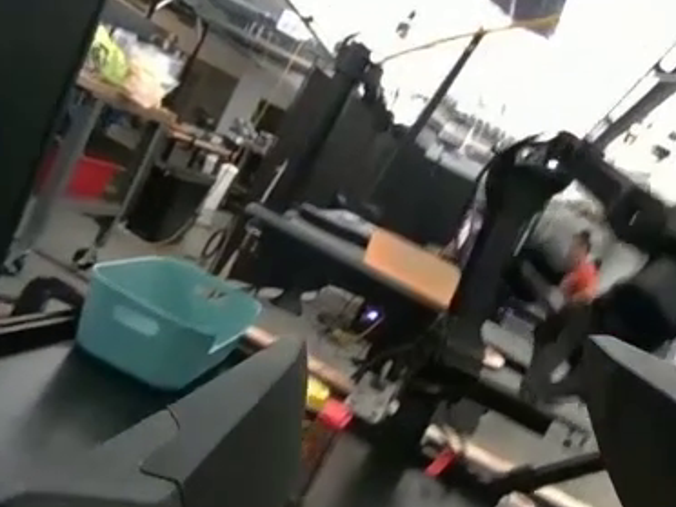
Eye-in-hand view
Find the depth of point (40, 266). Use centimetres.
324.9 cm
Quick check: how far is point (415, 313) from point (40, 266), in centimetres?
273.4 cm
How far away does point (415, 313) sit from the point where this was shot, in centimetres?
111.3 cm
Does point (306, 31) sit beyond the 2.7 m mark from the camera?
yep
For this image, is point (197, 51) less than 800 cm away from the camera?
yep
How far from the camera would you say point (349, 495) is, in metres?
0.570 m
